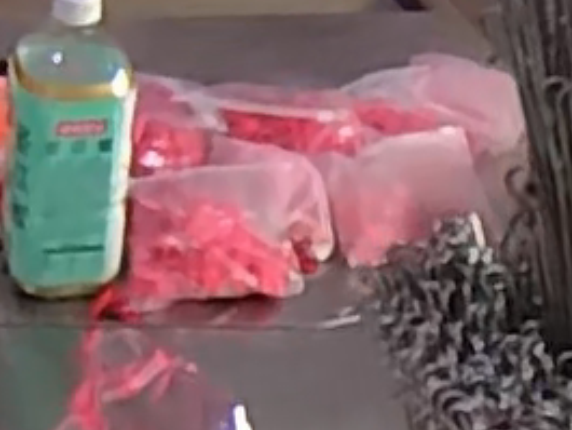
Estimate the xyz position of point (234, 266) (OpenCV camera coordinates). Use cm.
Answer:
(-3.7, 3.7, 96.4)

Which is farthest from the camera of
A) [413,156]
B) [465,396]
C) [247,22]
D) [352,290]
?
[247,22]

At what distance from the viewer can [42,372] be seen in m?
0.91

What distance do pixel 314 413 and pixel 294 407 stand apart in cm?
1.3

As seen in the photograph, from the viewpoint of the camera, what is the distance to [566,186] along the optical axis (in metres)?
0.45

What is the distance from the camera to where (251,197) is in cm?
103.6

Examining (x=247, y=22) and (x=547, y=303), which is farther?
(x=247, y=22)

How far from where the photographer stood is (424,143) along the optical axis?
1.13 metres

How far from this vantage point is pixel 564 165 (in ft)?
1.45

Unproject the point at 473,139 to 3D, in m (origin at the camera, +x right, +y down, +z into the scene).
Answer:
(0.156, -0.064, 1.136)

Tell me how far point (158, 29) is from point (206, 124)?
0.824 ft

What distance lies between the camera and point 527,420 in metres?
0.42

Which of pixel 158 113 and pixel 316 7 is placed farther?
pixel 316 7

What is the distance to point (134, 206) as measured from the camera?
98.1 cm

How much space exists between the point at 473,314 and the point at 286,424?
0.43 m

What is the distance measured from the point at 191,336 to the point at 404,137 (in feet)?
0.94

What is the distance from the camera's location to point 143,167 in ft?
3.44

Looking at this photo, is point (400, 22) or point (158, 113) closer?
point (158, 113)

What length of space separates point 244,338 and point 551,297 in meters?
0.49

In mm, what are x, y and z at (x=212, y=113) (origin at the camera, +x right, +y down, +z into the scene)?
(-58, -81, 1071)

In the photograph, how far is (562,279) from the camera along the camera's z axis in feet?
1.54

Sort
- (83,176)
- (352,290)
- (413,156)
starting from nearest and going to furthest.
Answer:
(83,176) → (352,290) → (413,156)

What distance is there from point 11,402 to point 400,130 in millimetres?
417
